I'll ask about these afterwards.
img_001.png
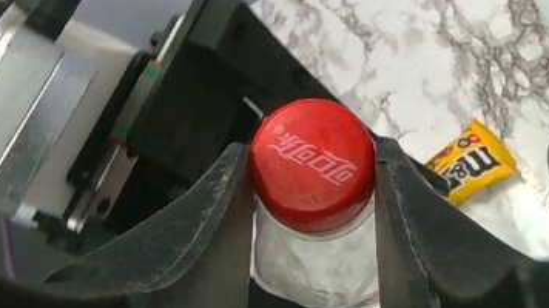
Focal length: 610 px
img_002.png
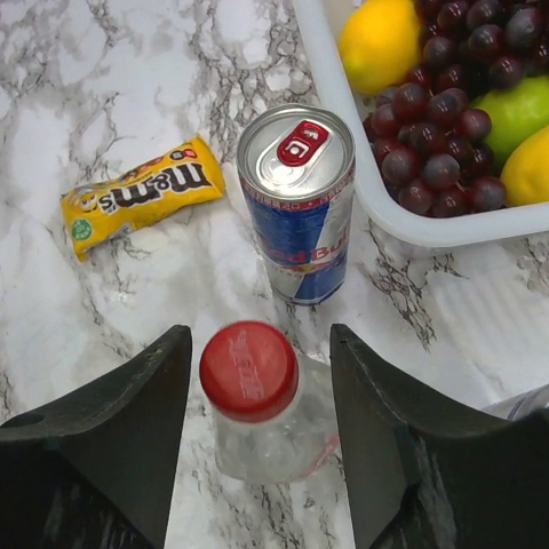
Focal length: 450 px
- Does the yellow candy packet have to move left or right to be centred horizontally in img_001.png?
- Left
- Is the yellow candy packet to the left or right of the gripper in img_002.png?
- Left
